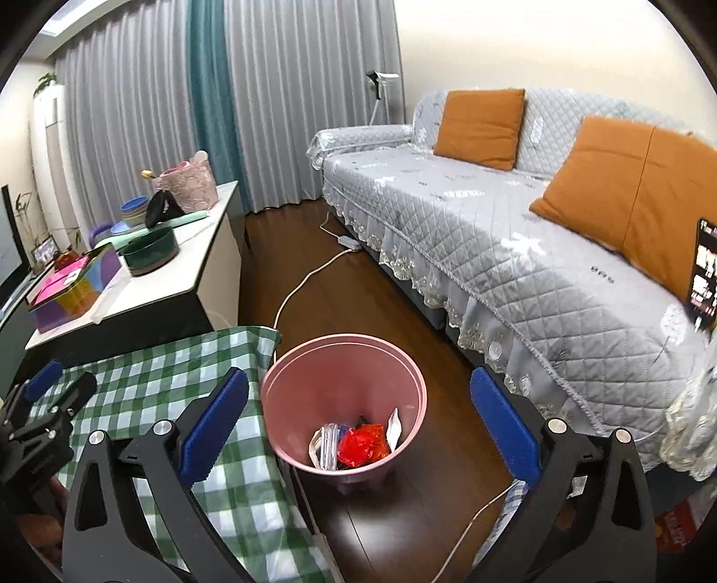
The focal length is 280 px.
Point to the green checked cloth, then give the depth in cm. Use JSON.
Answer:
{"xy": [157, 381], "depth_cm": 35.4}

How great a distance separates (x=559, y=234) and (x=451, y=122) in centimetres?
103.0

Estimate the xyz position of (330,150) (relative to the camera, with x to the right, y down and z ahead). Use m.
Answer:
(-0.174, -0.883, 1.529)

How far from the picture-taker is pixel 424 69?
1471 mm

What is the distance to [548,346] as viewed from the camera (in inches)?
14.09

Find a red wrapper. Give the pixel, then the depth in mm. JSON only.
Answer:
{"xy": [361, 444], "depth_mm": 438}

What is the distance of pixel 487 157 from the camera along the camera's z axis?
0.983m

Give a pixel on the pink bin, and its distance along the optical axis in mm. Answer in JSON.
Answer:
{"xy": [345, 339], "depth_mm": 470}

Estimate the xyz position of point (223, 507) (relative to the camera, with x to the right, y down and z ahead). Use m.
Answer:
(-0.147, 0.232, 0.206)

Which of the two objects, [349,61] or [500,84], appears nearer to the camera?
[500,84]

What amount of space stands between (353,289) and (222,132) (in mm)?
1625

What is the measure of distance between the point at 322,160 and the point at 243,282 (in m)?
0.898

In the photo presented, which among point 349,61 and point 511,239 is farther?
point 349,61

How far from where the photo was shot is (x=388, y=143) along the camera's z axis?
1.627m

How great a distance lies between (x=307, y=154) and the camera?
5.485 ft

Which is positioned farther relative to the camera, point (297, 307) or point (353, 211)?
point (353, 211)

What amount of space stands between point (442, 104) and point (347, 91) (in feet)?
3.020

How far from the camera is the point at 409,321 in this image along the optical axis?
889 millimetres

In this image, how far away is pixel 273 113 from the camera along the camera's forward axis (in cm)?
171.3

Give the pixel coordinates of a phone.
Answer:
[704,274]

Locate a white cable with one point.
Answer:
(303, 282)

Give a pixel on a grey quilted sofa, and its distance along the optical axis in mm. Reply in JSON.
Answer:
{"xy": [516, 251], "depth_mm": 408}

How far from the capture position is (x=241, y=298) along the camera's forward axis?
3.600ft
